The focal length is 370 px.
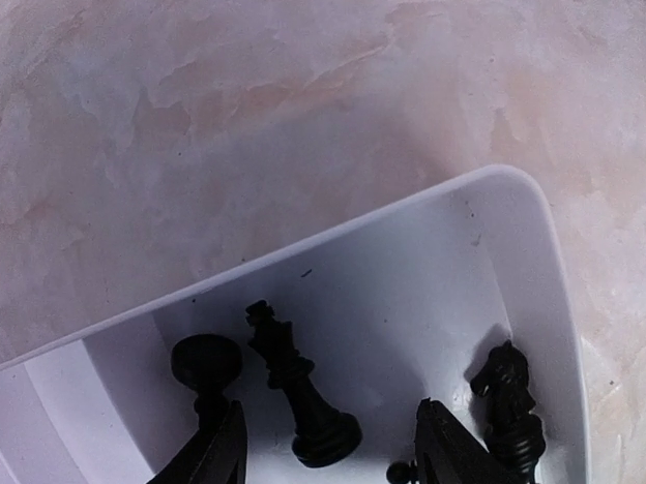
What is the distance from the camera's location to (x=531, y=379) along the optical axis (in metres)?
0.095

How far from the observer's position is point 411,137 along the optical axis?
0.096 m

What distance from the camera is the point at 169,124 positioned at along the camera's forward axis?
0.102 meters

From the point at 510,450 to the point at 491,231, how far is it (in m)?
0.067

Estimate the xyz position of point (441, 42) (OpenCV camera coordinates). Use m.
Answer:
(0.035, -0.058, 0.093)

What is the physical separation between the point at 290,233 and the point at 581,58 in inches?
4.35

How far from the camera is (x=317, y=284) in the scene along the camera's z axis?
0.322 ft

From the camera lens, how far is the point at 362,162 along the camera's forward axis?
97 mm

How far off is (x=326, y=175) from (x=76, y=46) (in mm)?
111

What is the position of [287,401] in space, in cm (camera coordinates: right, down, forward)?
(-1.1, 4.7, 10.1)

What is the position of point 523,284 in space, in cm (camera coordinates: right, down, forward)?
(5.7, 1.2, 9.3)

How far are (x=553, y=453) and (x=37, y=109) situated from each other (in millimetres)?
232

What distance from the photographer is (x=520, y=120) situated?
0.302 ft

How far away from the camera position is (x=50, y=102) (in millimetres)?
106

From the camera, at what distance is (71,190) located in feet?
0.349

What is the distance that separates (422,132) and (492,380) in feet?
0.239

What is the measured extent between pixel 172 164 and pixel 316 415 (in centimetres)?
8.4

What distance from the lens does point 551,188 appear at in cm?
9.2
